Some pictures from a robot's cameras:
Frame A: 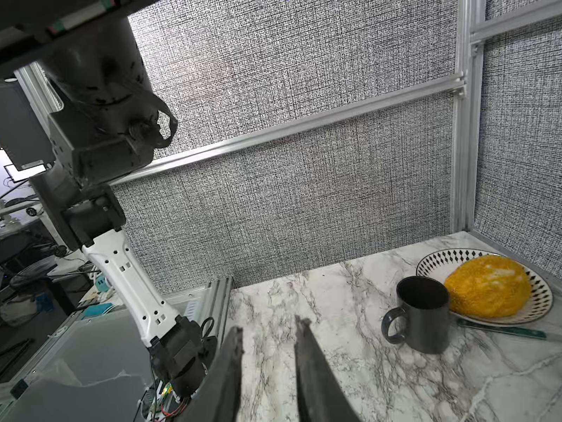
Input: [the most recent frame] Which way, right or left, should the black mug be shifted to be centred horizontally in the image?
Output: Left.
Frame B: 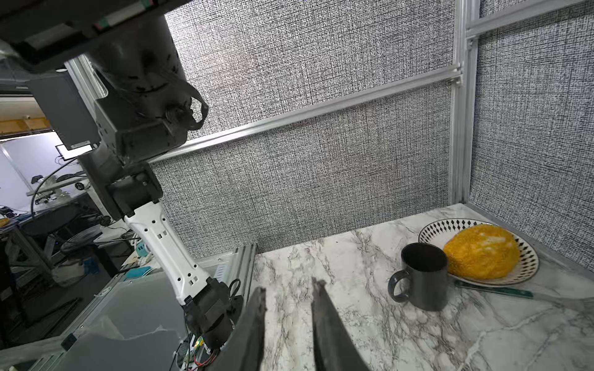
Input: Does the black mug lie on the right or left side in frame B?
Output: Right.
